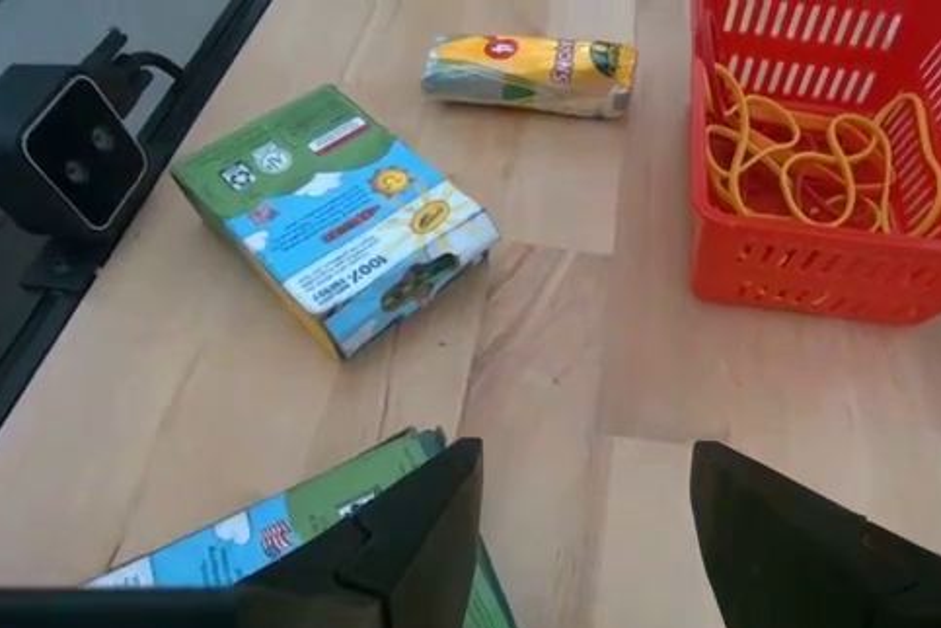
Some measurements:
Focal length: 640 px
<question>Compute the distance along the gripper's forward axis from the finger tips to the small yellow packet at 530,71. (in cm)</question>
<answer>~20.8 cm.</answer>
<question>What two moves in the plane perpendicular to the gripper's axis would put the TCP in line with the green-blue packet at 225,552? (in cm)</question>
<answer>9.2 cm left, 5.0 cm down.</answer>
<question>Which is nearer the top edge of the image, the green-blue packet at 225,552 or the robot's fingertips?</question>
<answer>The robot's fingertips.</answer>
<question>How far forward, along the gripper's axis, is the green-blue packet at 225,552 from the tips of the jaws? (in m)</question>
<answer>~0.040 m.</answer>
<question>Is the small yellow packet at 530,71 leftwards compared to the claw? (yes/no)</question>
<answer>Yes.</answer>
